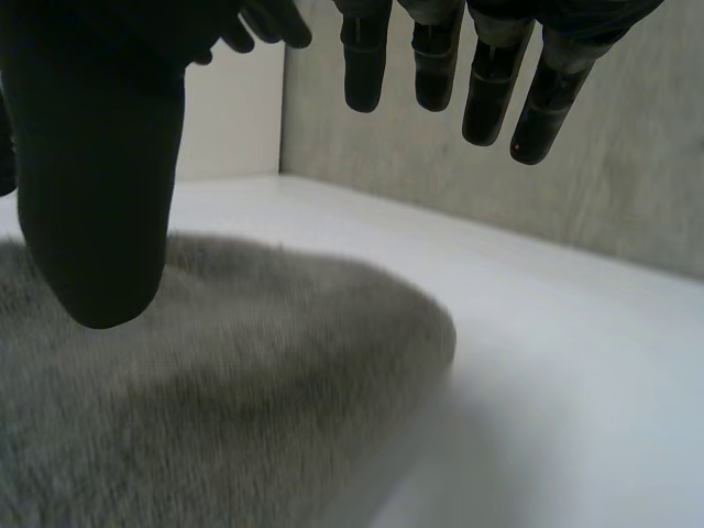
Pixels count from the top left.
The scene depth at the surface at 656,293 is 461 millimeters.
Between the surface at 400,70 and the surface at 684,89, the lens is nearest to the surface at 684,89.
Between the surface at 637,243 and the surface at 248,94, the one more in the foreground is the surface at 637,243.
The photo places the surface at 306,201 at a depth of 685 millimeters.
The camera is separated from the surface at 194,176 by 741 millimeters.
